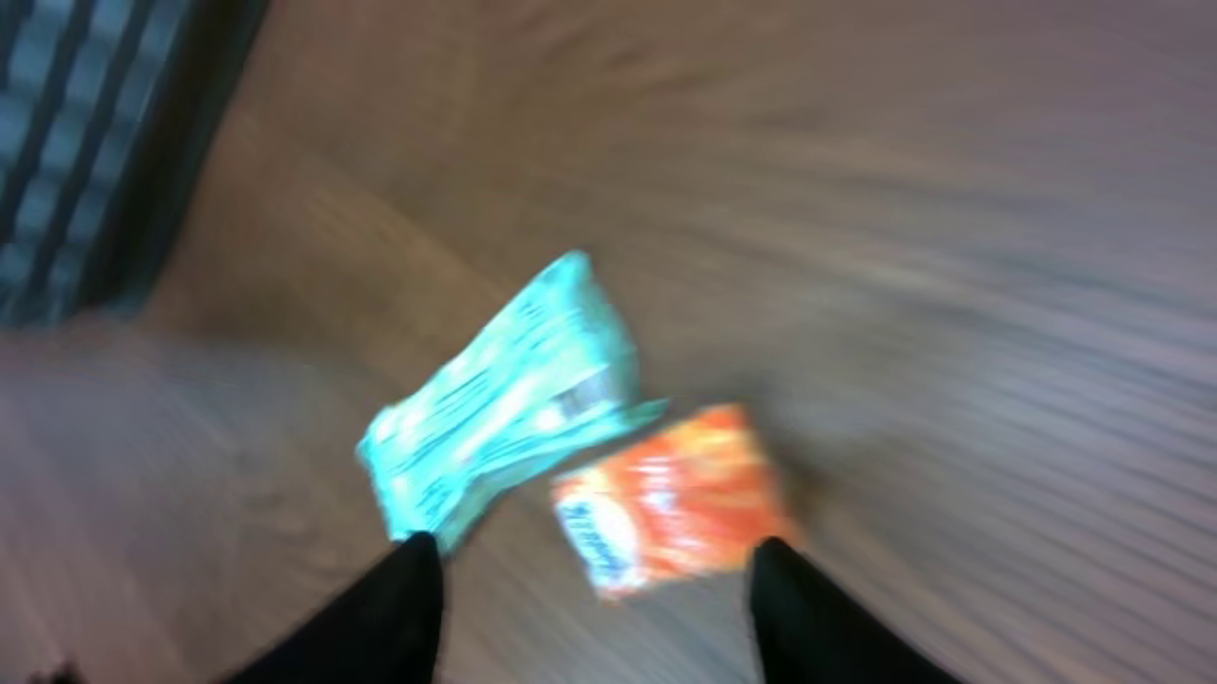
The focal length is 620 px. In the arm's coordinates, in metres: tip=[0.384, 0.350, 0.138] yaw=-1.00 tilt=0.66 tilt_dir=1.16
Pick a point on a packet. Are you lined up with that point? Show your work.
Packet: pixel (670, 510)
Where the gripper would land if lowered vertically: (747, 482)
Offset right in the image ≈ -0.025 m
Offset up in the image ≈ -0.010 m
Image right, in the arm's axes = (cos(yaw), sin(yaw)) = (cos(-1.00), sin(-1.00)) = (0.540, -0.841)
Image up, in the arm's axes = (-sin(yaw), cos(yaw)) = (0.841, 0.540)
Move = offset right × image right + offset up × image up = -0.025 × (0.540, -0.841) + (-0.010) × (0.841, 0.540) = (-0.022, 0.016) m
Target = tip + move = (0.384, 0.350) + (-0.022, 0.016) = (0.362, 0.366) m
Length of the move = √((-0.022)² + 0.016²) = 0.027 m
Lined up (within 0.02 m)? 0.027 ≥ 0.02, so no
